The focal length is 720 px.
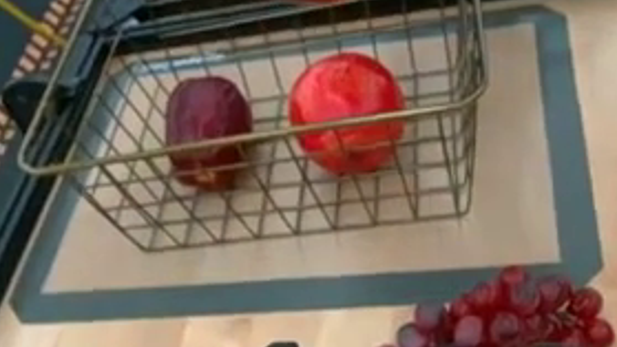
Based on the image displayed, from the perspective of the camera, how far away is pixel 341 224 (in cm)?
49.9

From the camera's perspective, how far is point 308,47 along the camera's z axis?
0.653 m

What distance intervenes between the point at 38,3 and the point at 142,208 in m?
2.508

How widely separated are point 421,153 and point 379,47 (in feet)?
0.460

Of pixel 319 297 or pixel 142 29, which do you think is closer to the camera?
pixel 319 297

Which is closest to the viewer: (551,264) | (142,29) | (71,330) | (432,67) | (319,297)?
(551,264)

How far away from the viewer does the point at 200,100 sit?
21.02 inches

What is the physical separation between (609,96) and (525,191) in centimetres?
10.6

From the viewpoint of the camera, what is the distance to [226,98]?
539mm

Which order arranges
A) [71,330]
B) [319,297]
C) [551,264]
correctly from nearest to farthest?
[551,264] → [319,297] → [71,330]

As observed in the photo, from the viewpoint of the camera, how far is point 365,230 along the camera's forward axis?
0.488 m

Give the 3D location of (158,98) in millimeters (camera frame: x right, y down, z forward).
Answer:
(-134, -65, 661)

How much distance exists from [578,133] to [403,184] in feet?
0.418

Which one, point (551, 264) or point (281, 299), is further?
point (281, 299)

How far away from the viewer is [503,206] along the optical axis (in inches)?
18.54

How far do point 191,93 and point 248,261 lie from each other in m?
0.134

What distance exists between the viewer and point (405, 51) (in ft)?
2.004

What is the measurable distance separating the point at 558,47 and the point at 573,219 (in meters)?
0.175

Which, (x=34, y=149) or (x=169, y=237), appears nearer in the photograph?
(x=169, y=237)

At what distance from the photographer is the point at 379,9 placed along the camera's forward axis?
65.6 centimetres

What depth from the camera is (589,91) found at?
0.524m

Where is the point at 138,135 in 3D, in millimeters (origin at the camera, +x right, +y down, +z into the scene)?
(-145, -31, 630)

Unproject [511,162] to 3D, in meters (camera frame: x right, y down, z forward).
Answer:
(0.142, -0.007, 0.496)
